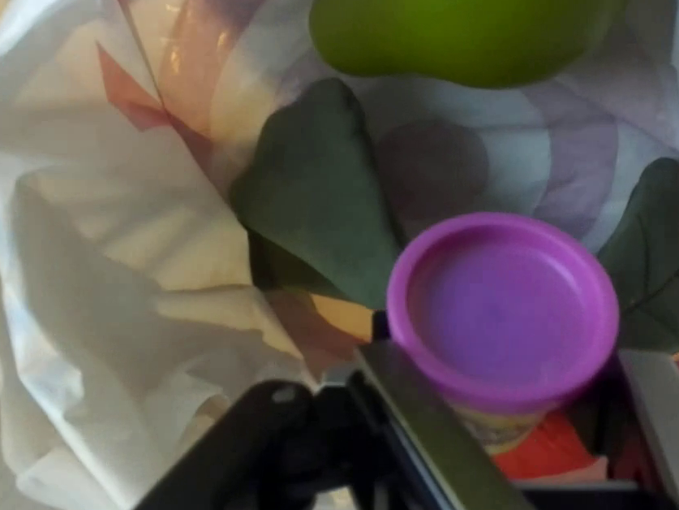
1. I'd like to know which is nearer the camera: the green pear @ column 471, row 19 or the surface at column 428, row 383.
The surface at column 428, row 383.
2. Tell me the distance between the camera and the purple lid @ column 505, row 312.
About 0.132 m.
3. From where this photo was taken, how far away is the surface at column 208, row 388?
About 0.196 m.
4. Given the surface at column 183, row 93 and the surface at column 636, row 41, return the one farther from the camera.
The surface at column 183, row 93.
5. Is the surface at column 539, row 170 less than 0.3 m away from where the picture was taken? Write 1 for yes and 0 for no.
1
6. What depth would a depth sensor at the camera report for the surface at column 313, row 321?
About 0.269 m.
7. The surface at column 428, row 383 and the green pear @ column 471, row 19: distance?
About 0.082 m.
